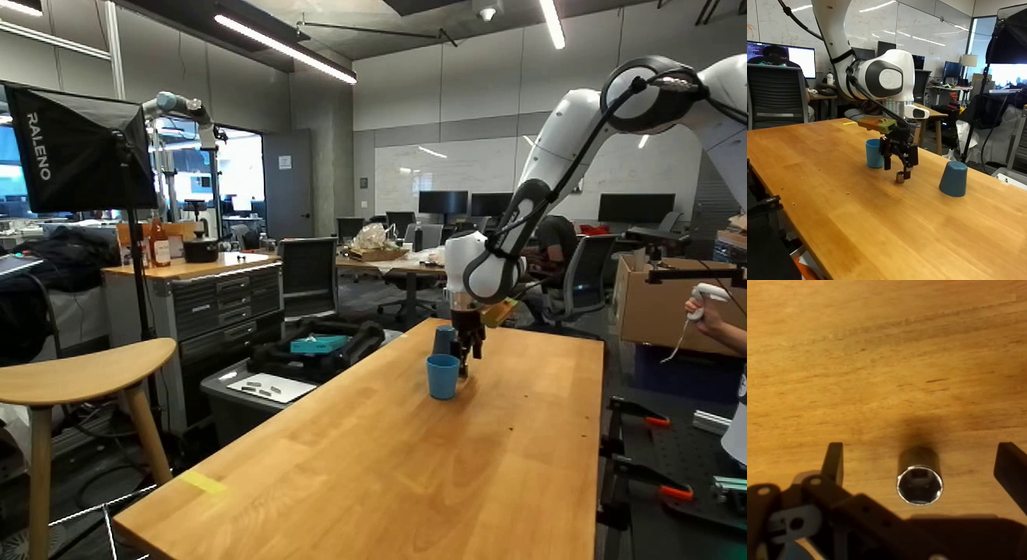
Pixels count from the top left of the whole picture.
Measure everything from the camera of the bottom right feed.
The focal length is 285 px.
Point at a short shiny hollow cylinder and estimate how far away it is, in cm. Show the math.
Location: (919, 484)
Edges: (919, 447), (919, 505)
Apparent span = 505 - 447 = 58 px
Real span ~ 3.7 cm
Depth = focal length * real span / apparent span = 285 * 3.7 / 58 = 18.2 cm
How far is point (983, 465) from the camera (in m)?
0.185
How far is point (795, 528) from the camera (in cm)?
11.3
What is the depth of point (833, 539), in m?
0.098
